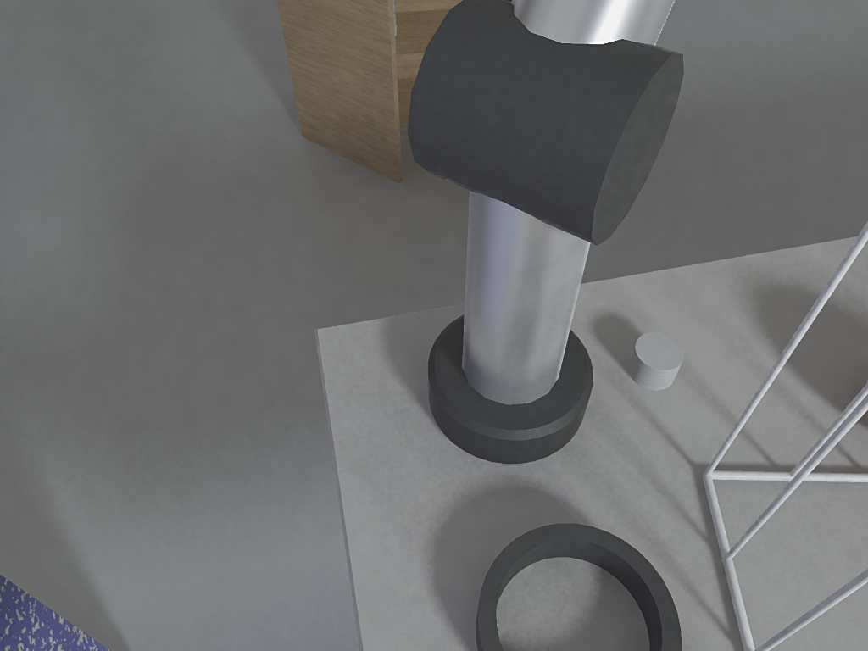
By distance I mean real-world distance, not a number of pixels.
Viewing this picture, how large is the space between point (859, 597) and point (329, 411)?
0.30 m

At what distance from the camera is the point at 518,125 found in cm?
23.6

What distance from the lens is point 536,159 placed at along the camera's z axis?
0.779ft

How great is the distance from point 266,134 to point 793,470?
161.9cm

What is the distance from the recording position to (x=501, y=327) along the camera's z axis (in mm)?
329

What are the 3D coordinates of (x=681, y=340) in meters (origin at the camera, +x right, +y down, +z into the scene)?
(0.162, 0.010, 0.449)

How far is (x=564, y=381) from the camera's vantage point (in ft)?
1.27

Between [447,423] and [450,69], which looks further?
[447,423]

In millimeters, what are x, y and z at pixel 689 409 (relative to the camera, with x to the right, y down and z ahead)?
(155, 51, 415)

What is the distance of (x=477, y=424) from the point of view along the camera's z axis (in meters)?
0.37

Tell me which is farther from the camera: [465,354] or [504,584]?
[465,354]

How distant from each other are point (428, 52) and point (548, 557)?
253mm

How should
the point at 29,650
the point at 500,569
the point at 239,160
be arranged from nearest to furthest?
the point at 500,569
the point at 29,650
the point at 239,160

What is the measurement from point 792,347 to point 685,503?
0.13m

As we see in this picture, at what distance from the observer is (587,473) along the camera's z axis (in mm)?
389

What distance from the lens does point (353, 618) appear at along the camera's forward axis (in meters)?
1.01

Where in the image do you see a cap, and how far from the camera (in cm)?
[655, 360], 41.2 cm

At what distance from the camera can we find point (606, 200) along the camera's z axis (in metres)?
0.24
